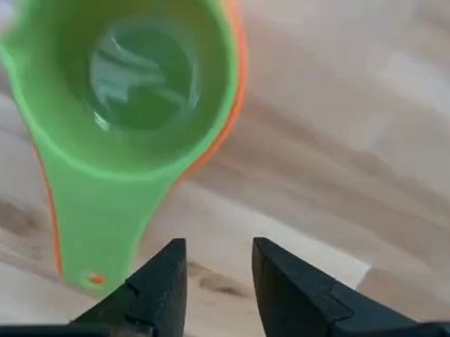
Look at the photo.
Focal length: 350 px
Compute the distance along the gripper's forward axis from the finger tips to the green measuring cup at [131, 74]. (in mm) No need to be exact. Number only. 82
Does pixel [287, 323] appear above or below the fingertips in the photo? below
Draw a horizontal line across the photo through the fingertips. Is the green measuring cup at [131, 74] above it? yes
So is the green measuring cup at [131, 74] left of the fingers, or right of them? left
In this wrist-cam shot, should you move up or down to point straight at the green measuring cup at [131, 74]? up
